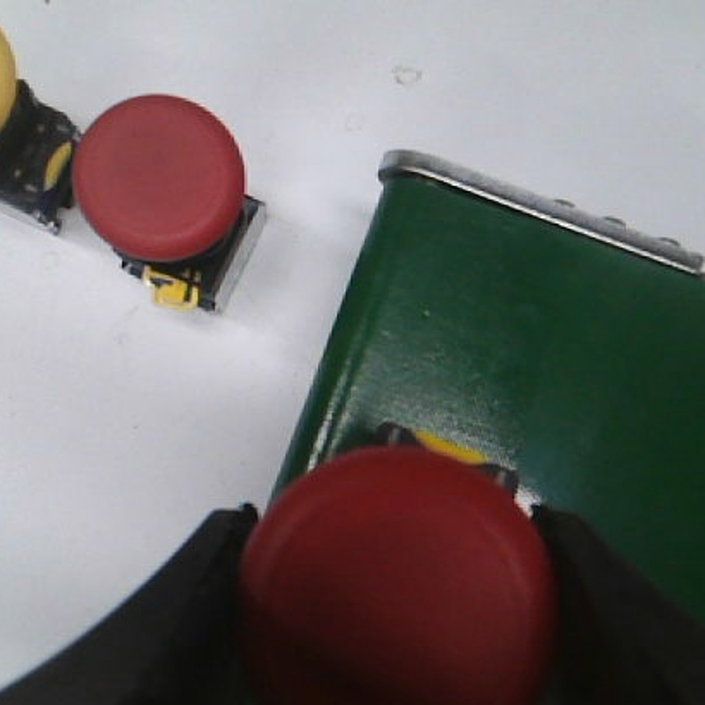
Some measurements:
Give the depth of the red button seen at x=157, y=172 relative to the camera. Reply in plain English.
The red button seen at x=157, y=172 sits about 19.2 centimetres away.

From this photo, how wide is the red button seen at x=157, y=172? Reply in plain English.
Roughly 3.8 centimetres.

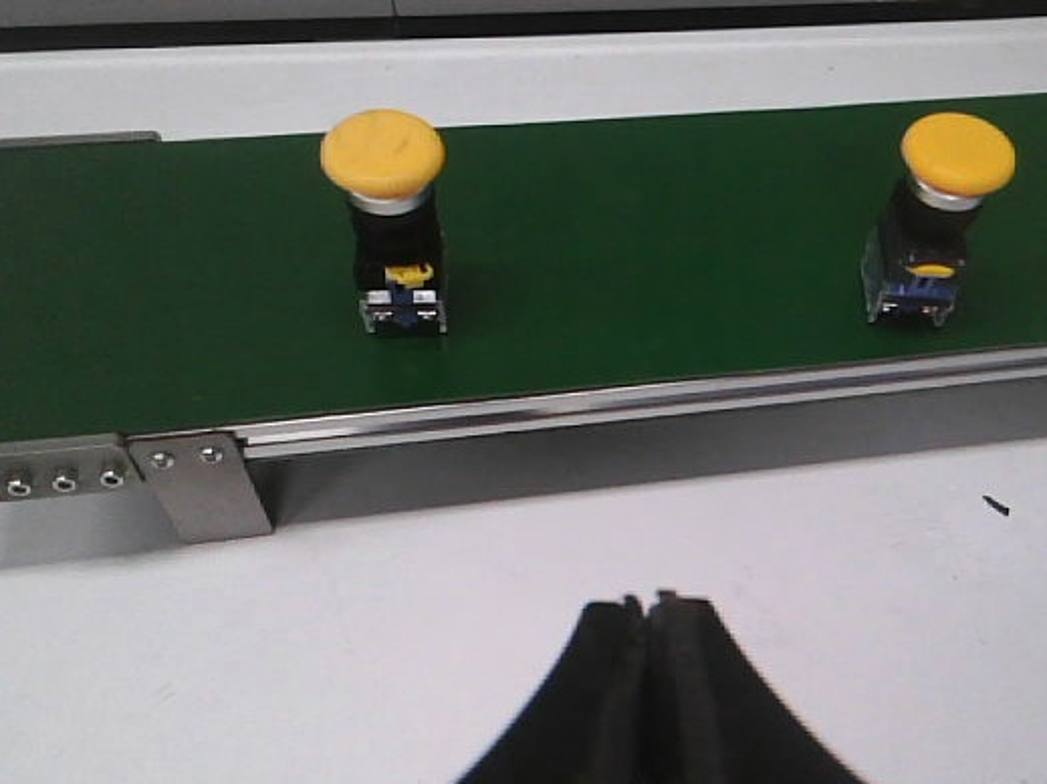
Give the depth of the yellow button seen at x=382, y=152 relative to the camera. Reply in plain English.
The yellow button seen at x=382, y=152 sits about 31.3 centimetres away.

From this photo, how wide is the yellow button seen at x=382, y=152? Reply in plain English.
Roughly 3.8 centimetres.

